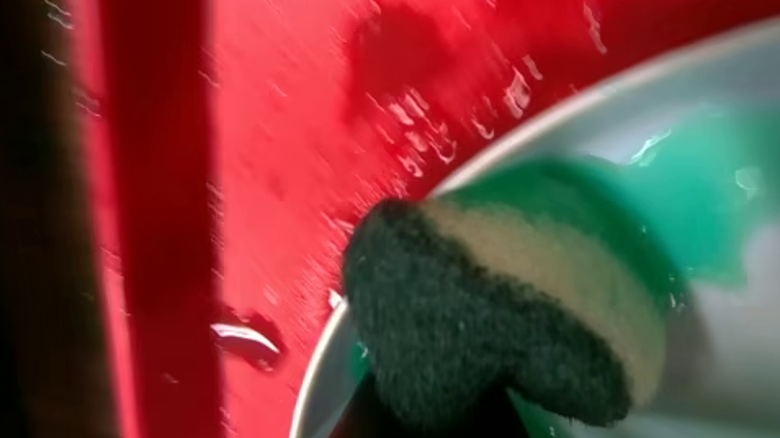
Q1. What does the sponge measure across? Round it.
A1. 0.05 m.

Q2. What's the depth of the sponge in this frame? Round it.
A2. 0.07 m.

